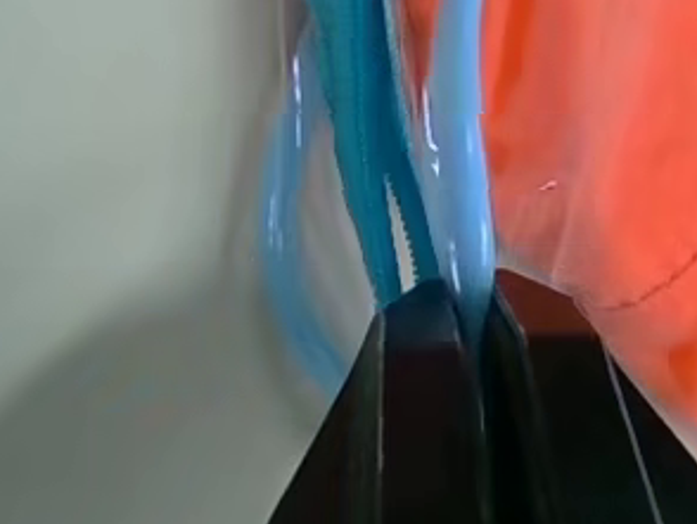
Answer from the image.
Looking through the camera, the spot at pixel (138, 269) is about 11.5 cm away.
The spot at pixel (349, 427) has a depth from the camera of 7.0 cm.
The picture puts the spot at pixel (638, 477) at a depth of 6.5 cm.
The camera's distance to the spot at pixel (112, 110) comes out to 11.8 cm.
